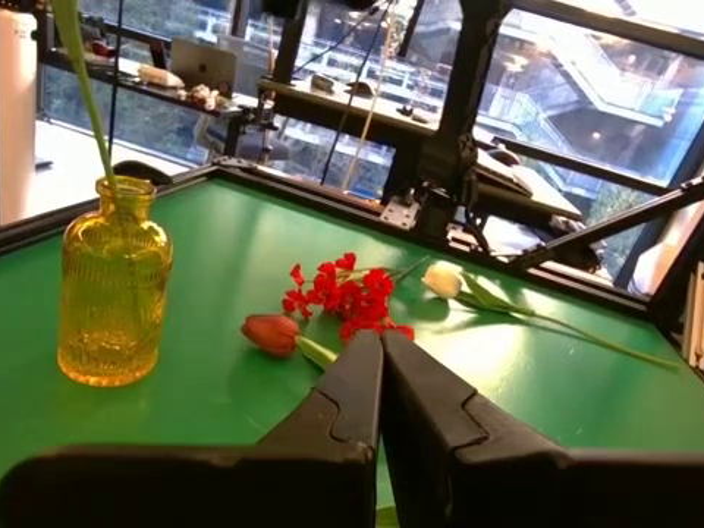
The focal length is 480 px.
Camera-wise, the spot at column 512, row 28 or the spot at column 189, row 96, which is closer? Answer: The spot at column 189, row 96 is nearer.
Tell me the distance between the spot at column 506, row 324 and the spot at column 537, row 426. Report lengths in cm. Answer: 19 cm
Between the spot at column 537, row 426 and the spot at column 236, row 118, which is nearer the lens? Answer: It looks like the spot at column 537, row 426 is nearer.
